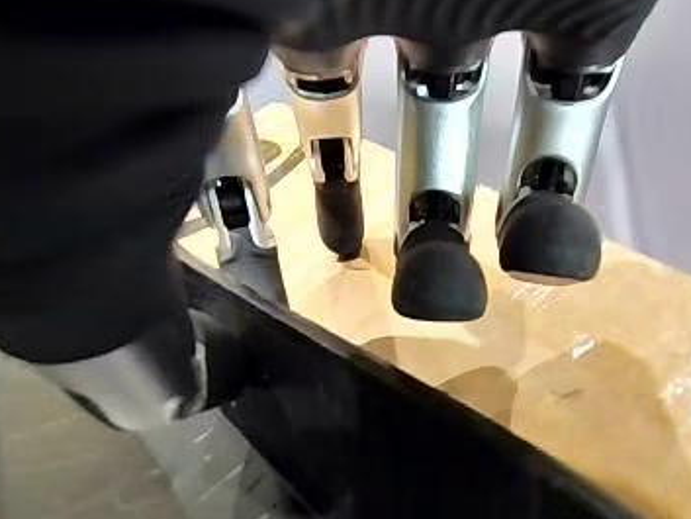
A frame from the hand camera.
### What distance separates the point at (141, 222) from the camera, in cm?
approx. 6.6 centimeters

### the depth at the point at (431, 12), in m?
approx. 0.077 meters

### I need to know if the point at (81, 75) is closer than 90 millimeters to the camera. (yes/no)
yes

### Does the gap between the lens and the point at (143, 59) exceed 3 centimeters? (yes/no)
yes

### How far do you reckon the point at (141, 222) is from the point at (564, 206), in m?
approx. 0.087 meters

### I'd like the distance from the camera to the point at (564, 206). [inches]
approx. 4.8 inches

